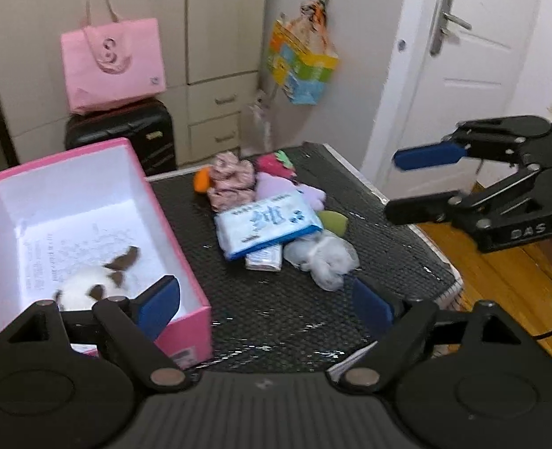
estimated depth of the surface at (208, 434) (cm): 5
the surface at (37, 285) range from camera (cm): 34
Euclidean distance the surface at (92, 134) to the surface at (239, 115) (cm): 73
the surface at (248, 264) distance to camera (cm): 41
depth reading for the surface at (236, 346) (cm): 34
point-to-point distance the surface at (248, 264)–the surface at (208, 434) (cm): 36
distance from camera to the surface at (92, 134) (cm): 86
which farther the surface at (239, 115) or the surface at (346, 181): surface at (239, 115)
